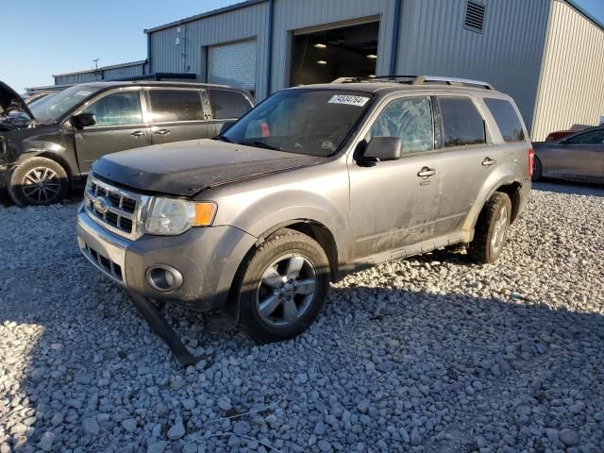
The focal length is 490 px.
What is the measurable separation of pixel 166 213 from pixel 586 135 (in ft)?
36.5

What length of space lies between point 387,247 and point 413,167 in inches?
28.4

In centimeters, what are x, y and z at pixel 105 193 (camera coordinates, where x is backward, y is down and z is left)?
(-348, -23, 141)

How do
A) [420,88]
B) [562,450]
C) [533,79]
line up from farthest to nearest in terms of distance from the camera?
[533,79]
[420,88]
[562,450]

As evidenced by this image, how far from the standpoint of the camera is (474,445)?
257 cm

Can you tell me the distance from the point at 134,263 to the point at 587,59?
20.4 meters

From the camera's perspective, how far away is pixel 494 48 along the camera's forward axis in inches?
563

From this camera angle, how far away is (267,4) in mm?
15570

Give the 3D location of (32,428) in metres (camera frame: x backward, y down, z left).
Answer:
(-2.53, 1.06, 1.40)

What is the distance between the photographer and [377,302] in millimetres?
4254

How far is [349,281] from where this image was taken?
4.64 meters

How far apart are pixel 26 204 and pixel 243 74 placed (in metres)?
11.6

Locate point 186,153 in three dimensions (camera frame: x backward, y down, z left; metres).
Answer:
(-3.76, -0.57, 0.89)

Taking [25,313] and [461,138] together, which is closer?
[25,313]

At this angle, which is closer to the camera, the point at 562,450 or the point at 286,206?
the point at 562,450

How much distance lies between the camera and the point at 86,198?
384 centimetres

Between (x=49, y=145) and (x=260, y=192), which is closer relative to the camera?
(x=260, y=192)

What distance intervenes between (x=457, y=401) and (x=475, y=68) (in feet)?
42.5

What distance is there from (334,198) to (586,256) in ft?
12.9

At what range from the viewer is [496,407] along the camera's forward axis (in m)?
2.90

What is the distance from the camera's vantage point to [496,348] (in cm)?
357

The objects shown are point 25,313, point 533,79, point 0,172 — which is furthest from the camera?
point 533,79

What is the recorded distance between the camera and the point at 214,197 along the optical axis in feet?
9.84
